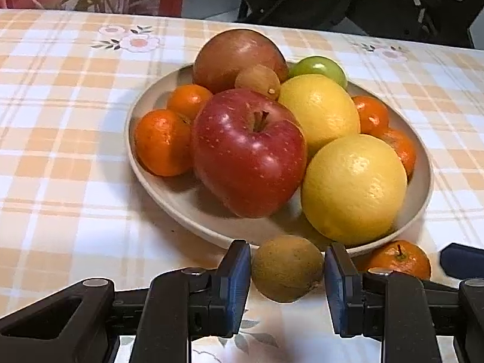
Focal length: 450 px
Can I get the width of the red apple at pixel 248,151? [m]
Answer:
0.065 m
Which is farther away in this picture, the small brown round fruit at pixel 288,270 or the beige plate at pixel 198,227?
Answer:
The beige plate
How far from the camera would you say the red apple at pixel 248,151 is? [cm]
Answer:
21.5 cm
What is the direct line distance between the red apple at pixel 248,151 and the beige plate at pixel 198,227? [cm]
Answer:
4.4 cm
